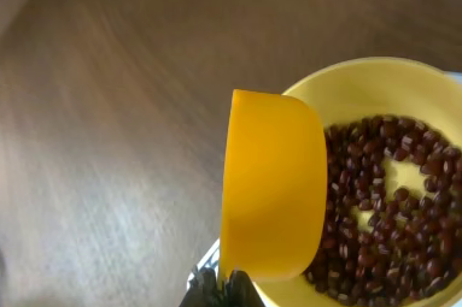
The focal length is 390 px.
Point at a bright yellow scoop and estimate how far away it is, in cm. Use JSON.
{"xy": [273, 208], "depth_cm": 10.8}
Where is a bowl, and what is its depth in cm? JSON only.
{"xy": [364, 87], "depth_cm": 19.3}
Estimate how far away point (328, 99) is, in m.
0.203
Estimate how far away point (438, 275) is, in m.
0.164
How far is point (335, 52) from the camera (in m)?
0.299
